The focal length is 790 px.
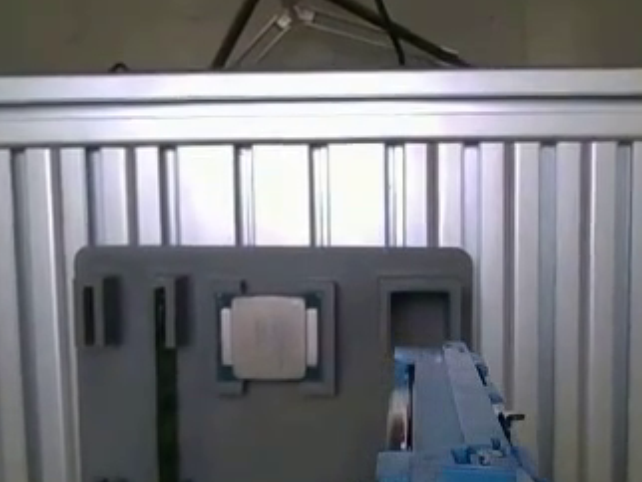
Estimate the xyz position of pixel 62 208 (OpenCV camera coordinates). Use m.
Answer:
(-0.135, -0.017, 0.426)

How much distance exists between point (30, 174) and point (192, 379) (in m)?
0.137

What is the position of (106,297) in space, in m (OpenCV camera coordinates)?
(-0.105, 0.028, 0.397)

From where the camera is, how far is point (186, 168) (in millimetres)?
419

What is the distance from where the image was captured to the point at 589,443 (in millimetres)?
404

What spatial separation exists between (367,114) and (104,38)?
927mm

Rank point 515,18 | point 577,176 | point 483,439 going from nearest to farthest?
point 483,439 < point 577,176 < point 515,18

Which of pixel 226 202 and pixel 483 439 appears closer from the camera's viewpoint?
pixel 483 439

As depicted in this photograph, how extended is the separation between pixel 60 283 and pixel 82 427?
7.7cm

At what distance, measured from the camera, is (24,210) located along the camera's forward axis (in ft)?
1.409

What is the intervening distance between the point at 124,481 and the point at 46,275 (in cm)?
11.6

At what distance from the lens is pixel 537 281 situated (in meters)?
0.406

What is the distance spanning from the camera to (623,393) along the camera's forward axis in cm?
40.5

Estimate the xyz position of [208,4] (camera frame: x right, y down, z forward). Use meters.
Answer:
(-0.167, -0.352, 1.224)

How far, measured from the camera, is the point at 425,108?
16.22 inches

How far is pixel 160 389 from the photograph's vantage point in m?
0.397

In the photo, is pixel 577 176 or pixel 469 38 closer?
pixel 577 176

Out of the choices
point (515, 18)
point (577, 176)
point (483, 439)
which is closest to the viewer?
point (483, 439)

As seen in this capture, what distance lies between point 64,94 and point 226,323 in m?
0.146

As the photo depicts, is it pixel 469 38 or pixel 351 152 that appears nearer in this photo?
pixel 351 152

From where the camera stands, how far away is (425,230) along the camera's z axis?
16.16 inches

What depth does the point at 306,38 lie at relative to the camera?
1159 millimetres

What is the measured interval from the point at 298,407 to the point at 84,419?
0.370ft
